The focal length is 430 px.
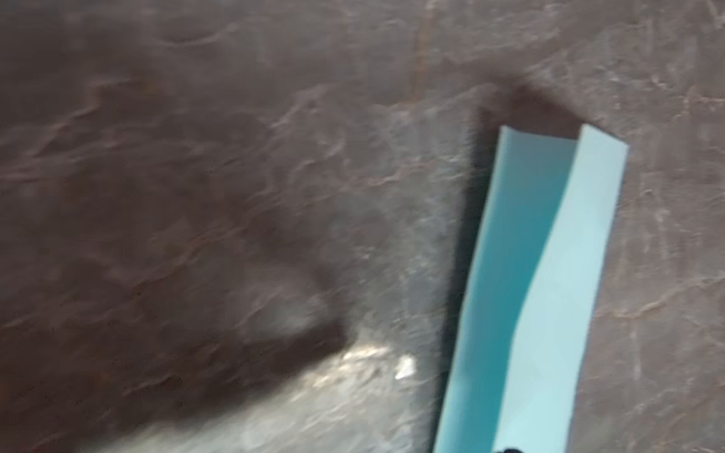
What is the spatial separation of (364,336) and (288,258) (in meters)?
0.033

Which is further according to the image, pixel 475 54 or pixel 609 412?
pixel 609 412

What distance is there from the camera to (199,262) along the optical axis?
0.098m

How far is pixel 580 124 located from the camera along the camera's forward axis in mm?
150

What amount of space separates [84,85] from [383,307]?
9.1cm

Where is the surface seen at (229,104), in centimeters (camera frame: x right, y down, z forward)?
(-3.1, -2.6, 9.6)

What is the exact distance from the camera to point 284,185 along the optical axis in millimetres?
106

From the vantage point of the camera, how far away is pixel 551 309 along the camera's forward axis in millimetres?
158

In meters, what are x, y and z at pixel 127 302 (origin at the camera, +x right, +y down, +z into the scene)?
(-0.054, 0.017, 0.092)

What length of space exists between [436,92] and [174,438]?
109 mm

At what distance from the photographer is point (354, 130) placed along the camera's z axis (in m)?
0.113

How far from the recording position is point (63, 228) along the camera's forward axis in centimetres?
8.3

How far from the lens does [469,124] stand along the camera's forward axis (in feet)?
0.426

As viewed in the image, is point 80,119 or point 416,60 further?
point 416,60

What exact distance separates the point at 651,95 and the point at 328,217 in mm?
120

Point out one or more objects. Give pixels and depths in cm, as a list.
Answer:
- paper (530, 301): 15.3 cm

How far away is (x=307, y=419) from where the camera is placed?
0.120 metres

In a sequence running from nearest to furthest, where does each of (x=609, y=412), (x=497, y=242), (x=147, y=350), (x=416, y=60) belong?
(x=147, y=350)
(x=416, y=60)
(x=497, y=242)
(x=609, y=412)
